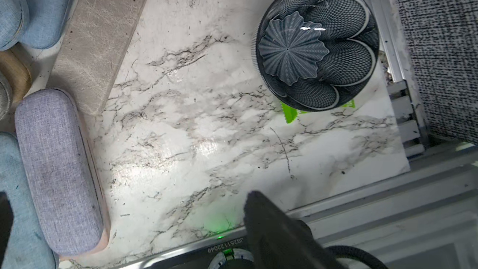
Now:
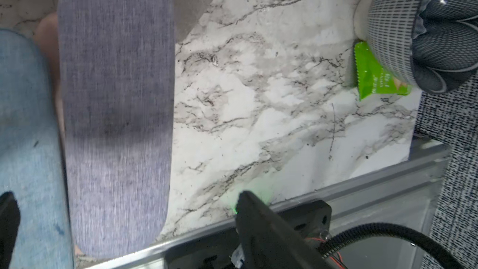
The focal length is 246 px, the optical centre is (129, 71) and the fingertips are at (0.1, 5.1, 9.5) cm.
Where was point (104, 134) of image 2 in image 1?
[42, 178]
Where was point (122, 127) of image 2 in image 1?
[50, 173]
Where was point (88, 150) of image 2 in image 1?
[37, 188]
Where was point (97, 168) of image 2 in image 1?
[43, 197]
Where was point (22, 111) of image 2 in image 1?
[8, 171]
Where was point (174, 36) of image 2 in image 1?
[72, 118]
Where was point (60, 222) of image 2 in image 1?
[37, 231]
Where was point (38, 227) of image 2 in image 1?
[25, 234]
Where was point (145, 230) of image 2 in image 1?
[83, 235]
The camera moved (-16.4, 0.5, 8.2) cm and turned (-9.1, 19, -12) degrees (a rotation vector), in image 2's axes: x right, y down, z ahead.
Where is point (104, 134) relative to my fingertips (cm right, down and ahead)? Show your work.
Same point in image 1: (42, 178)
Lens distortion: small
Corrected for the turn = (42, 178) rotated by (9.1, -19, 12) degrees = (-79, 119)
Shift in x = -79 - 104 = -183 px
Pixels from centre = -79 - 129 = -208 px
Depth = (focal length × move right - pixels from centre × move ahead) / shift = (246 × (-16.4) - (-208) × 8.2) / (-183) = (-4034.4 - (-1705.6)) / (-183) = -2328.8 / (-183) = 12.7 cm
Right of the camera ≈ -1.3 cm
Down from the camera ≈ 3.0 cm
Offset = (right, down, depth) - fingertips = (-1.3, 3.0, 12.7) - (0.1, 5.1, 9.5) = (-1.4, -2.1, 3.2) cm
Between the fingers? no
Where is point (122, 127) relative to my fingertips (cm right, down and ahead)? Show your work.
Same point in image 1: (50, 173)
Lens distortion: small
Corrected for the turn = (50, 173) rotated by (9.1, -19, 12) degrees = (-67, 115)
Shift in x = -67 - 122 = -189 px
Pixels from centre = -67 - 129 = -196 px
Depth = (focal length × move right - pixels from centre × move ahead) / shift = (246 × (-16.4) - (-196) × 8.2) / (-189) = (-4034.4 - (-1607.2)) / (-189) = -2427.2 / (-189) = 12.8 cm
Right of the camera ≈ -0.3 cm
Down from the camera ≈ 2.7 cm
Offset = (right, down, depth) - fingertips = (-0.3, 2.7, 12.8) - (0.1, 5.1, 9.5) = (-0.4, -2.4, 3.3) cm
Between the fingers? no
